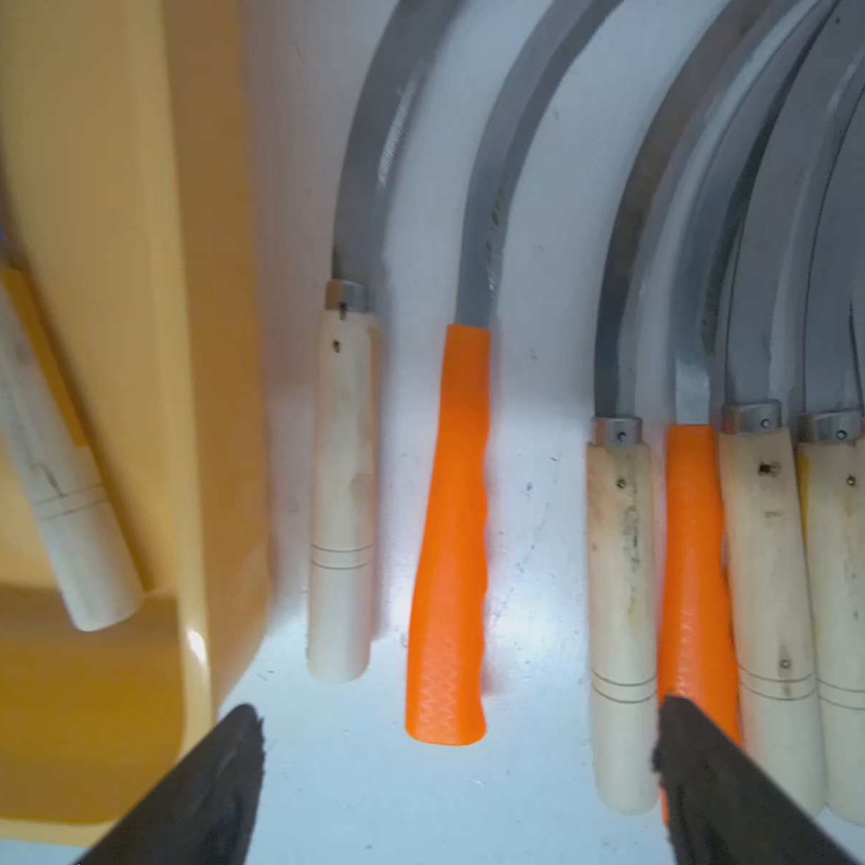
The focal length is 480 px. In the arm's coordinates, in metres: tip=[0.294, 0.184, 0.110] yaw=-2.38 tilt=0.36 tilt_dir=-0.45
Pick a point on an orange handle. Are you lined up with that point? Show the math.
Orange handle: pixel (454, 525)
Going straight down, the gripper lands at: (451, 566)
Offset right in the picture ≈ 0.000 m
Offset up in the picture ≈ 0.013 m
Picture right, in the arm's axes = (cos(yaw), sin(yaw)) = (cos(-2.38), sin(-2.38)) = (-0.724, -0.690)
Picture up, in the arm's axes = (-sin(yaw), cos(yaw)) = (0.690, -0.724)
Move = offset right × picture right + offset up × picture up = 0.000 × (-0.724, -0.690) + 0.013 × (0.690, -0.724) = (0.009, -0.009) m
Target = tip + move = (0.294, 0.184) + (0.009, -0.009) = (0.303, 0.175) m
Length of the move = √(0.009² + (-0.009)²) = 0.013 m
Lined up (within 0.02 m)? 0.013 < 0.02, so yes
